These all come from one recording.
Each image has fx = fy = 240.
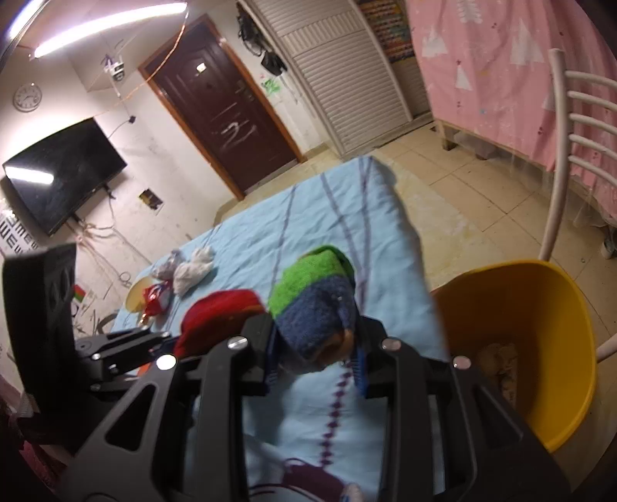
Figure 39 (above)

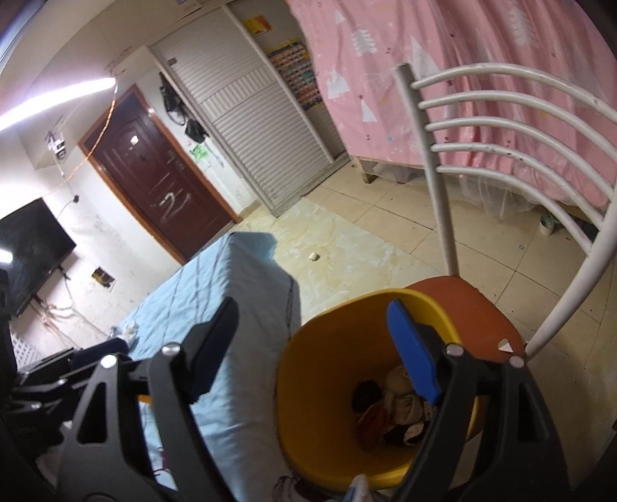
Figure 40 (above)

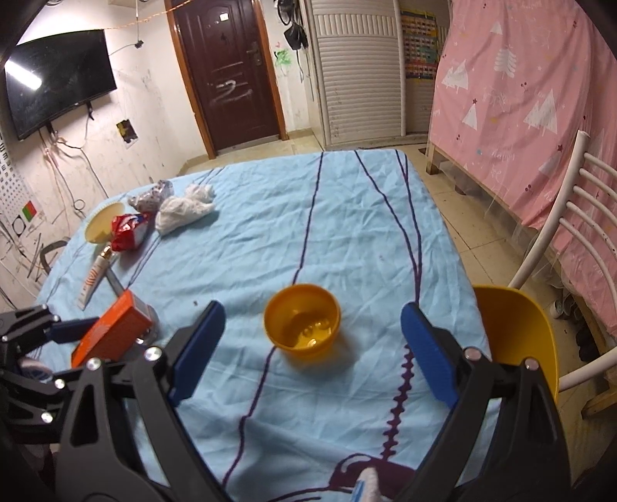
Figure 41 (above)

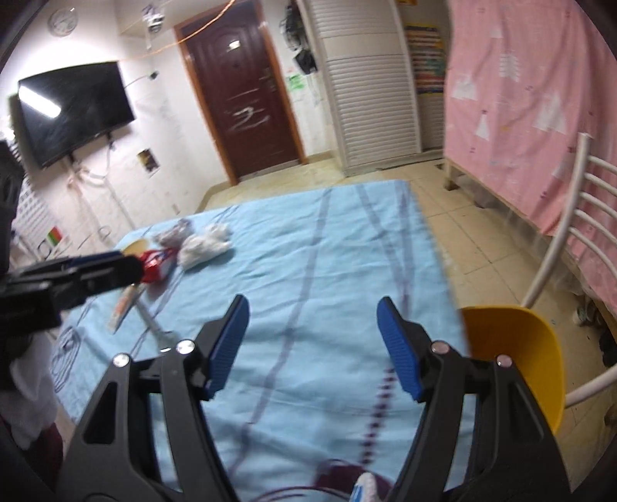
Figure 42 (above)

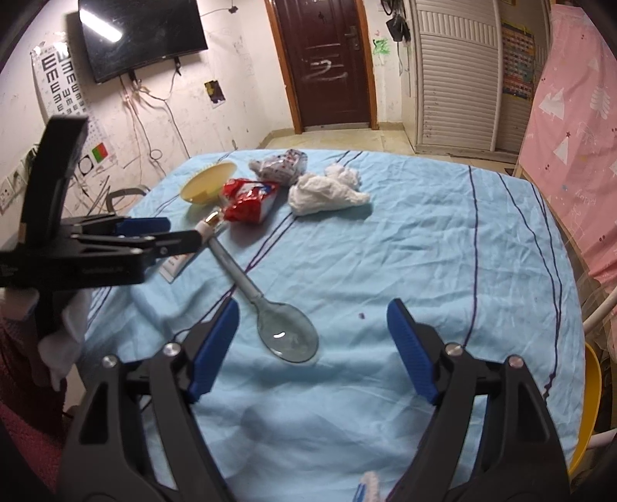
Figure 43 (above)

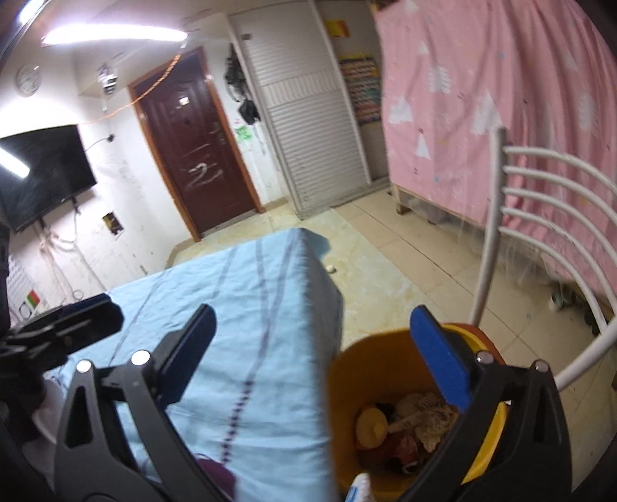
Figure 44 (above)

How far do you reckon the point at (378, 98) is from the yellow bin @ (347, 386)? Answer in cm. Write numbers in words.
two hundred thirty centimetres
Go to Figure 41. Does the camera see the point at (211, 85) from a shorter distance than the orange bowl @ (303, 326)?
nope
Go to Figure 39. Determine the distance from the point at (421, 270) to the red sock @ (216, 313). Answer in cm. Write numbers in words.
fourteen centimetres
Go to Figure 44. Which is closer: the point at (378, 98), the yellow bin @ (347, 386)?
the yellow bin @ (347, 386)
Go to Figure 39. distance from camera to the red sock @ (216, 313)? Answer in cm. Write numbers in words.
fourteen centimetres
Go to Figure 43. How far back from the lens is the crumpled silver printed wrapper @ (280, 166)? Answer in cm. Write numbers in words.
twenty-four centimetres
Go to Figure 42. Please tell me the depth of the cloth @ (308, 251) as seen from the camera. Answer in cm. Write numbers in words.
twenty-four centimetres
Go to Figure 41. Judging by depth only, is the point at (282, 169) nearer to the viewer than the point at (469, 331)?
nope
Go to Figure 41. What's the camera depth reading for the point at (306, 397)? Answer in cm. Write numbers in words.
eleven centimetres
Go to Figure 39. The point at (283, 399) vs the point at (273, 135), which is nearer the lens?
the point at (283, 399)
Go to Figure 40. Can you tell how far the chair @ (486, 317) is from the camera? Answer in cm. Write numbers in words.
thirty-four centimetres
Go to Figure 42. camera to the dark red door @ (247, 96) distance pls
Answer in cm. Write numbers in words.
two hundred five centimetres
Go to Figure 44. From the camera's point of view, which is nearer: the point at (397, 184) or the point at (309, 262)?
the point at (309, 262)
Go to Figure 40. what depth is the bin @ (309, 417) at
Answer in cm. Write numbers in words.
twenty-six centimetres
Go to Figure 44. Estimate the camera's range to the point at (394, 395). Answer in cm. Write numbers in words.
thirty-six centimetres
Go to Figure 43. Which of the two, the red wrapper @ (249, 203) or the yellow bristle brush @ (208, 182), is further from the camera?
the yellow bristle brush
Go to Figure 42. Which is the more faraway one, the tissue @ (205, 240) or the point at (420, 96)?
the point at (420, 96)
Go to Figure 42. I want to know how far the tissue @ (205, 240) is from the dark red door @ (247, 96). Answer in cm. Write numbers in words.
two hundred forty centimetres
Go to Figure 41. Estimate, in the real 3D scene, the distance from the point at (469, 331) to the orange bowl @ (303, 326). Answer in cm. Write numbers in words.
ten centimetres
